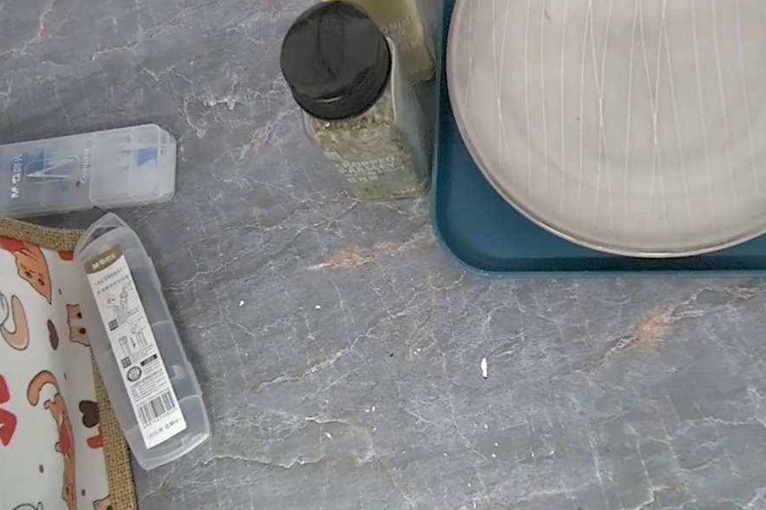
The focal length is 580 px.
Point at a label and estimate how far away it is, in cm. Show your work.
Pixel: (124, 318)
Edge pixels: (99, 255), (167, 439)
Apparent size = sqrt((167 - 99)^2 + (439 - 255)^2) = 196 px
Actual size ≈ 11.2 cm
Distance from the camera = focal length * actual size / apparent size = 580 * 11.2 / 196 = 33.1 cm
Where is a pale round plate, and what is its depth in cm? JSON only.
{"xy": [674, 33], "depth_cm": 29.6}
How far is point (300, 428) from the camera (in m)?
0.31
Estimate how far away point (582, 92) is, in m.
0.30
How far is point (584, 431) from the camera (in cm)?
28.5
